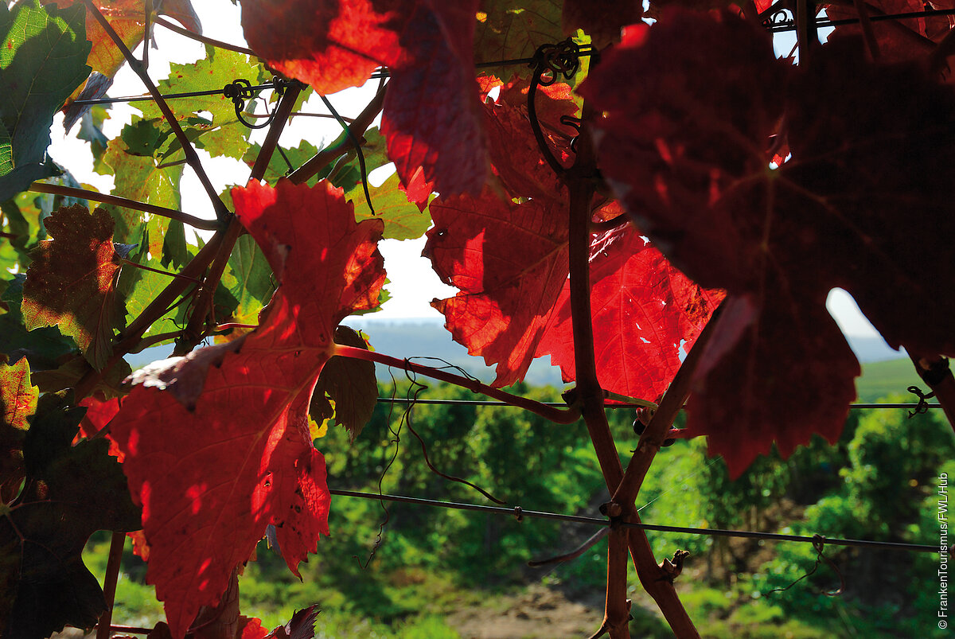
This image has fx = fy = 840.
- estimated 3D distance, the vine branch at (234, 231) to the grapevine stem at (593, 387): 312 mm
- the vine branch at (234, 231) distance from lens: 636 mm
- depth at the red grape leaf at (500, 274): 550 mm
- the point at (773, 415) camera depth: 364 mm
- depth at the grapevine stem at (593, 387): 483 mm
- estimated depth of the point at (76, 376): 675 mm
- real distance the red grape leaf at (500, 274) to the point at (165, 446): 229 mm
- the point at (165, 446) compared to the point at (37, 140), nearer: the point at (165, 446)
